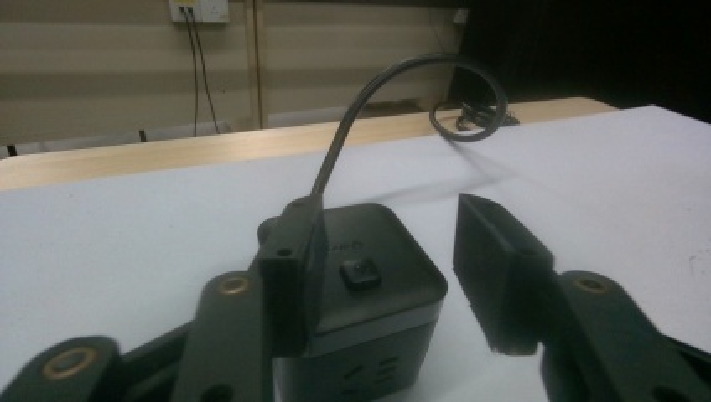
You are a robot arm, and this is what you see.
How much deeper does point <200, 235> sit in the image than the cube at <369, 277>? A rough figure will do.
Answer: It's 0.10 meters farther away.
Find out if point <639, 168> is farther than 0.6 meters from the camera
True or false?
Answer: false
is point <616, 74> nearer to camera compared to point <498, 190>
True or false?
Answer: false
I want to know how far point <373, 109> is from the camera. A rough figure will do.
Answer: Its depth is about 1.66 meters.
